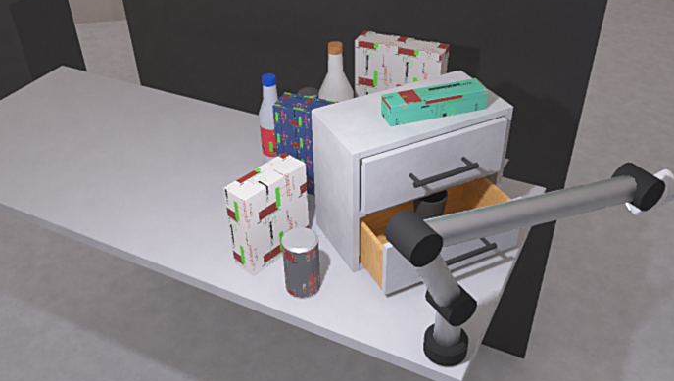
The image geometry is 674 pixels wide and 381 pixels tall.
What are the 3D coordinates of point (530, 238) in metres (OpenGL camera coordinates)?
(0.569, -0.141, -1.995)

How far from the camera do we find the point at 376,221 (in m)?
1.36

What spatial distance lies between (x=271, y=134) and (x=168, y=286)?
1286 mm

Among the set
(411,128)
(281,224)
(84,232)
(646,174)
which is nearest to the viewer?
(646,174)

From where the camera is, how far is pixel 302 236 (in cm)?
119.7

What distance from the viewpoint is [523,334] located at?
2222 mm

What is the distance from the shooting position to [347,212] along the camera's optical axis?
122.9 centimetres

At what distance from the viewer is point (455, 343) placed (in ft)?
3.62

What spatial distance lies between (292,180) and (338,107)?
162mm

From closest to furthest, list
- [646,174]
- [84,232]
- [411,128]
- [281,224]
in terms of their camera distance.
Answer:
[646,174]
[411,128]
[281,224]
[84,232]

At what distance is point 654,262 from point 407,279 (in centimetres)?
180.2

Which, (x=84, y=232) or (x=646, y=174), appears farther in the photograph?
(x=84, y=232)

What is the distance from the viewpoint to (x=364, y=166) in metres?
1.15

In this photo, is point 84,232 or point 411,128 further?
point 84,232

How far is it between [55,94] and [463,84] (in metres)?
1.24

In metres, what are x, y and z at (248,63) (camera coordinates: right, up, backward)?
(-0.281, 0.404, -2.118)

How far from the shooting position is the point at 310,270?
120.3 cm

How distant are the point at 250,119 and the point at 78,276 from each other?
1.29 m

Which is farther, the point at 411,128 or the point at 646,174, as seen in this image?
the point at 411,128

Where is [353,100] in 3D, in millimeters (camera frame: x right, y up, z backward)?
(31, 171, -1277)

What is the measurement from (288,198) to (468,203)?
0.40m

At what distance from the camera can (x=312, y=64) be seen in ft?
6.58

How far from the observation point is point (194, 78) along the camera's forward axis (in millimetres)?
2266
